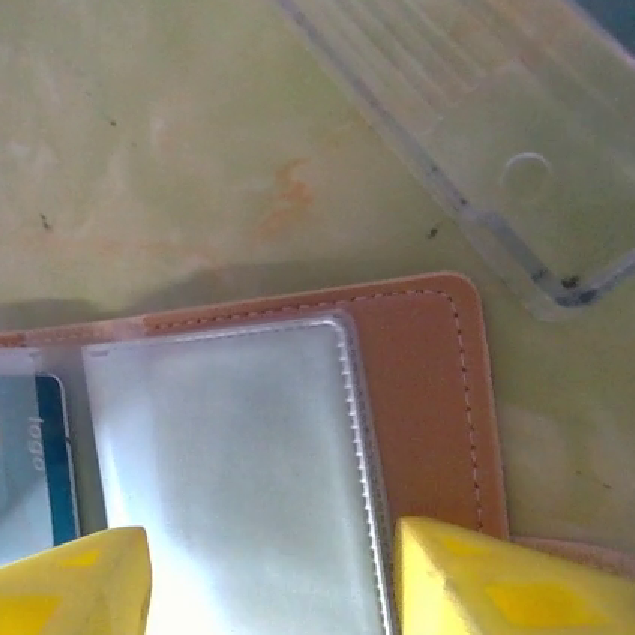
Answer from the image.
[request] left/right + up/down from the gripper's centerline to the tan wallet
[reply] Right 0.024m / up 0.031m
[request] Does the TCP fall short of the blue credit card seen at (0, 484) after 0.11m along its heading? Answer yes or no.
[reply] No
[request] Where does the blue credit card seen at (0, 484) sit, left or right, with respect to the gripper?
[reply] Left
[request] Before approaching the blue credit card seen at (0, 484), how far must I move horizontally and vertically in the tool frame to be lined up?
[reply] Left 0.066m / down 0.025m
